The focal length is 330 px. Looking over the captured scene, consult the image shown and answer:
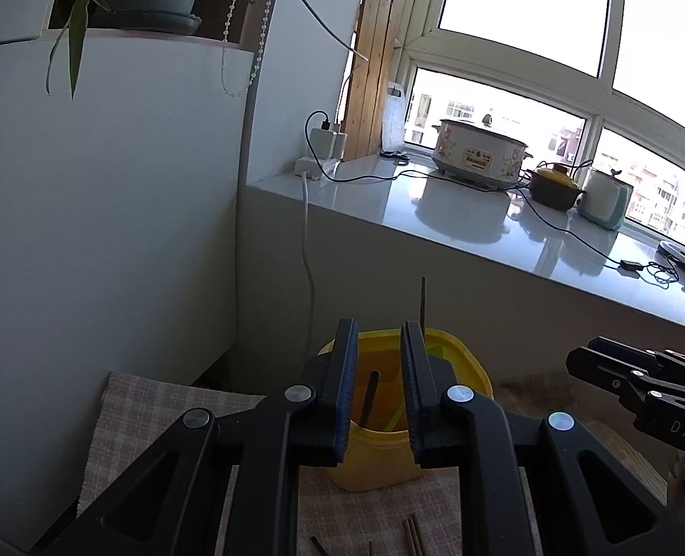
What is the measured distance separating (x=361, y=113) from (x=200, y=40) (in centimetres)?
51.4

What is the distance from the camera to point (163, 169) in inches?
12.83

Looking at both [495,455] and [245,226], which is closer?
[495,455]

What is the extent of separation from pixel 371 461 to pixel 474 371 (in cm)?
12.4

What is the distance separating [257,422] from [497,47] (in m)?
1.16

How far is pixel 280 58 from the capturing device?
16.19 inches

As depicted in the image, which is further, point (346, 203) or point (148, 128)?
point (346, 203)

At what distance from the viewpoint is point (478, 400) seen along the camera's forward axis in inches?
2.91

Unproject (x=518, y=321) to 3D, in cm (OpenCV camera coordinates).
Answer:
(23.5, 6.3, 40.0)

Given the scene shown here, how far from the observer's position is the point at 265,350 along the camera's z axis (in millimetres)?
608

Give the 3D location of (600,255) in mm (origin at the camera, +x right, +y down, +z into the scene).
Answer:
(493, -32, 497)

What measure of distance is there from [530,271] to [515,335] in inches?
3.78

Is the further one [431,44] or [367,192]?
[431,44]

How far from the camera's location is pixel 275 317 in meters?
0.56

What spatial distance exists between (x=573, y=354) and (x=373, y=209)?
360mm

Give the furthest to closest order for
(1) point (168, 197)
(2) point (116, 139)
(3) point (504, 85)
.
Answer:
1. (3) point (504, 85)
2. (1) point (168, 197)
3. (2) point (116, 139)

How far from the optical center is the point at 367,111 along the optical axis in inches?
29.87

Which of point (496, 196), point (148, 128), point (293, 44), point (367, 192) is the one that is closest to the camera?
point (148, 128)

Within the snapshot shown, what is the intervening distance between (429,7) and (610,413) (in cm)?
120.9

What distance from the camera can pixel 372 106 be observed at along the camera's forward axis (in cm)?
78.1

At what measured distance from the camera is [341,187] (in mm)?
547

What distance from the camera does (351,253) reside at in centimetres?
45.1

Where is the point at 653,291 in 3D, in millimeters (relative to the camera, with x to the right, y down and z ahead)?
(531, 41, 385)
